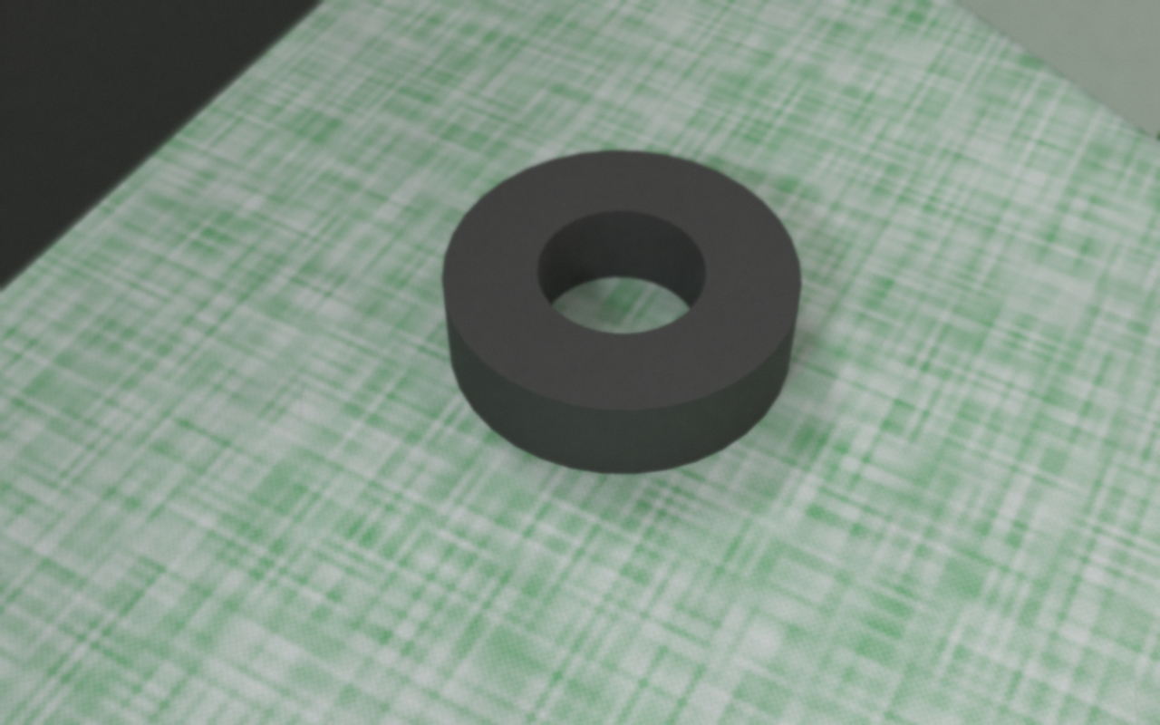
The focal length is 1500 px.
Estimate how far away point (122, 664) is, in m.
0.251
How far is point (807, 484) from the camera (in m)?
0.275
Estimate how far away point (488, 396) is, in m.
0.276
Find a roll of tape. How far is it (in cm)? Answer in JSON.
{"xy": [621, 378], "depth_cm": 26.6}
